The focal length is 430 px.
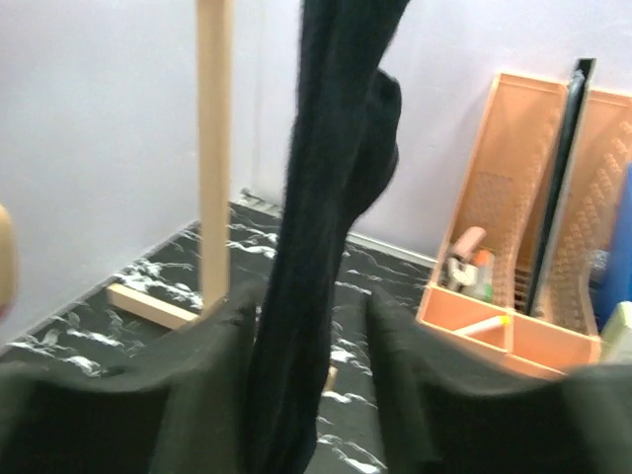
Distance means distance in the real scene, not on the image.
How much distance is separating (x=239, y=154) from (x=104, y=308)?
1.175 ft

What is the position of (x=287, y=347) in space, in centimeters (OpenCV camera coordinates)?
(-0.7, 2.7, 10.5)

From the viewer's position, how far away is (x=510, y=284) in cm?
47.6

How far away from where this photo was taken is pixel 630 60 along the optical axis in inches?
20.21

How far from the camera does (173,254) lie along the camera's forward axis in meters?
0.596

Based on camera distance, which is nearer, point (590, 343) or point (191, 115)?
point (590, 343)

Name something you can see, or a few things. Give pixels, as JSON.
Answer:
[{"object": "black sock", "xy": [324, 197]}]

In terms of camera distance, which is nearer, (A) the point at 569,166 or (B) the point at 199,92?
(B) the point at 199,92

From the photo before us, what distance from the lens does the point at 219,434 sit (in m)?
0.097

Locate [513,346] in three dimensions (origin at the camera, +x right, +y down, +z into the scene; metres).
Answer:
(0.200, 0.110, 0.428)

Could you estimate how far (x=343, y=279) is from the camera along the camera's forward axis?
0.591 m

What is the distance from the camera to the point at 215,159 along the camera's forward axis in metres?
0.351

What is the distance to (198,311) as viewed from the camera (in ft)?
1.656

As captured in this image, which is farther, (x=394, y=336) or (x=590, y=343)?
(x=590, y=343)

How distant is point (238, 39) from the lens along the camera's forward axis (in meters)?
0.650

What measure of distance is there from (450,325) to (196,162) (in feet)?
1.401

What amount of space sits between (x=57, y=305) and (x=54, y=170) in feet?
0.498

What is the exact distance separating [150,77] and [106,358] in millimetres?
327
